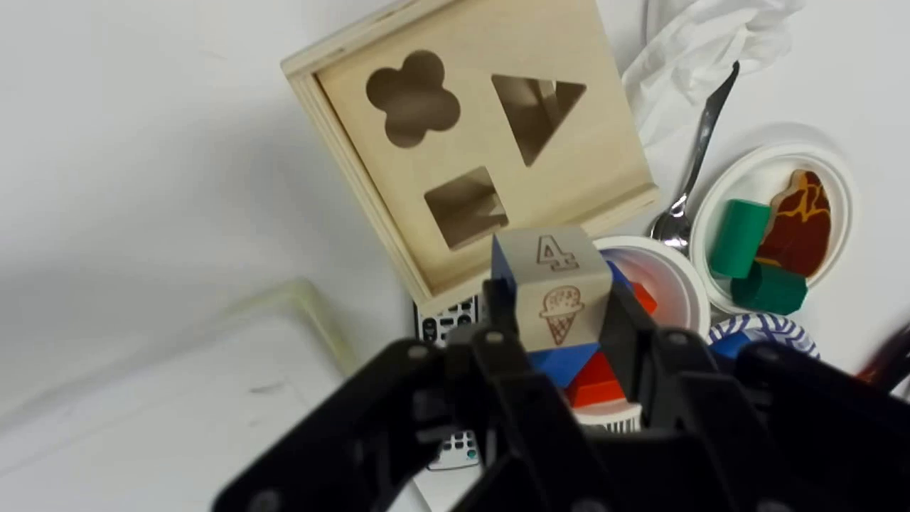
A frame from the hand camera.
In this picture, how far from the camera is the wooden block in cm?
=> Approx. 15.8 cm.
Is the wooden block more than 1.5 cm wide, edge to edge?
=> Yep.
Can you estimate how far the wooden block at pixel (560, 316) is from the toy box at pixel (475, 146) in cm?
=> Approx. 13.2 cm.
